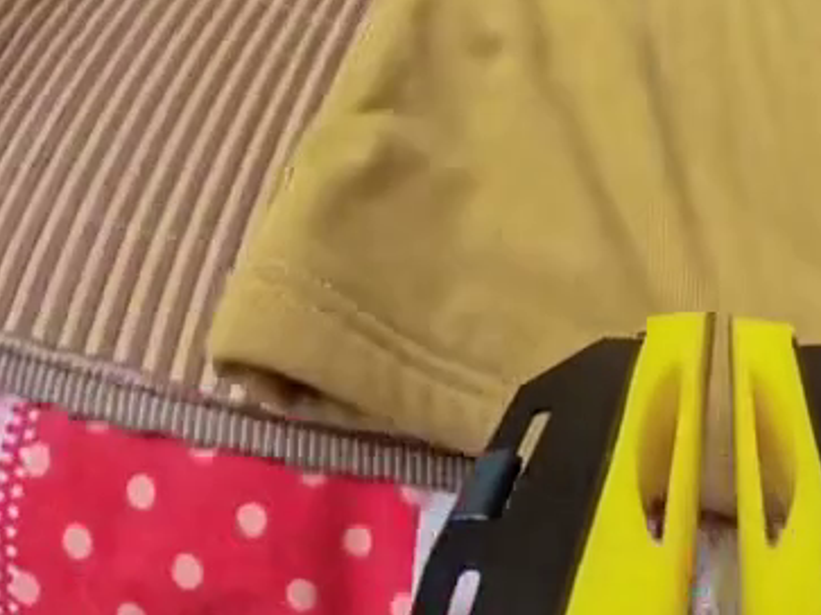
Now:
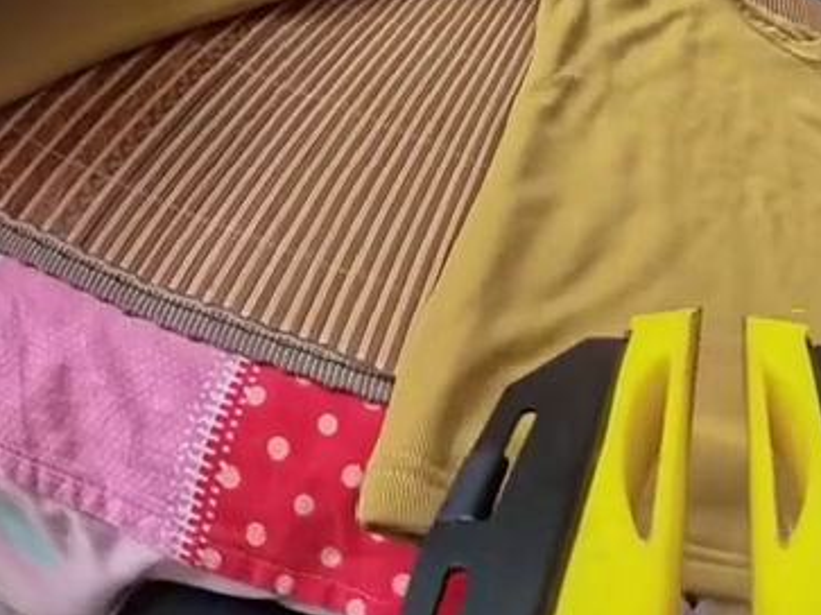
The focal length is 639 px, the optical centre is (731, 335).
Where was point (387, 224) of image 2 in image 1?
[211, 146]
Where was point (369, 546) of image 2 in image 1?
out of view
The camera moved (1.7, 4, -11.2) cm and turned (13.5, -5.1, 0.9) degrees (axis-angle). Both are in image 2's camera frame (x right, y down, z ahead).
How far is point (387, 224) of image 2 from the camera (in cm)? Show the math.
Same point in image 1: (211, 146)
Lens distortion: too large to triangulate
Estimated depth ≈ 31.5 cm
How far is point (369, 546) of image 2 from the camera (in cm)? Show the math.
Same point in image 1: out of view, so can't triangulate
Estimated depth ≈ 23.5 cm
